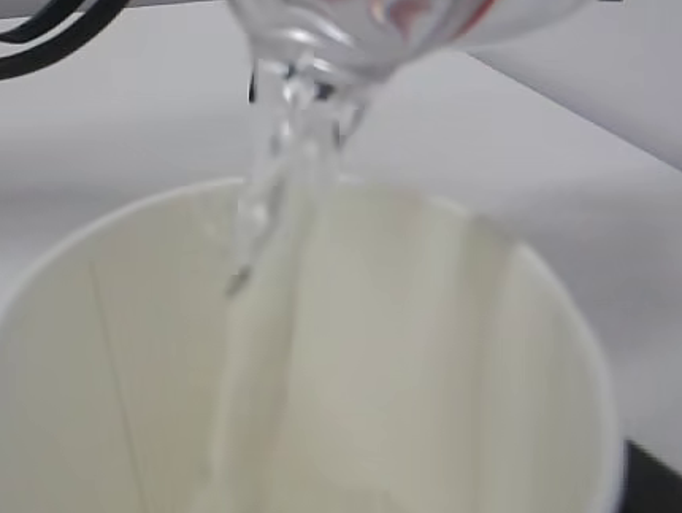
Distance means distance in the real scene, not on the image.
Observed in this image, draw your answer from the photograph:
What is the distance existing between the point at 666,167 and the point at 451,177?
0.375 ft

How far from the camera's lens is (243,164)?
0.415 m

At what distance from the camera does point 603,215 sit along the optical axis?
0.374 m

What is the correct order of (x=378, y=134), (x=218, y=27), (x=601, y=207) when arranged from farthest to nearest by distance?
(x=218, y=27), (x=378, y=134), (x=601, y=207)

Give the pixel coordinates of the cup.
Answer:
[448, 359]

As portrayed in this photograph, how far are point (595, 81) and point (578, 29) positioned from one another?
0.034m

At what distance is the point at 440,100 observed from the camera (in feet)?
1.627

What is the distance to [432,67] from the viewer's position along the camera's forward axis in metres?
0.550

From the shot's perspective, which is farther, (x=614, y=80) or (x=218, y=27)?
(x=218, y=27)

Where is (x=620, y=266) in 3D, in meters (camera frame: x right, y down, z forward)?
(0.117, 0.004, 0.337)

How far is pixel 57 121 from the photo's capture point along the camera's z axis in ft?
1.505

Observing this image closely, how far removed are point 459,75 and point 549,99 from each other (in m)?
0.068

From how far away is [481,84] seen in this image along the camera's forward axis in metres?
0.520

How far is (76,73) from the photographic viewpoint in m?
0.532

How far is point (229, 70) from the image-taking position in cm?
54.2

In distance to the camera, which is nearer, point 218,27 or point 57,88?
point 57,88

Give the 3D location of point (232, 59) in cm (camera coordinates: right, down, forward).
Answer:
(-8.0, -14.5, 56.6)

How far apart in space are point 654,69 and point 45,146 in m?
0.339
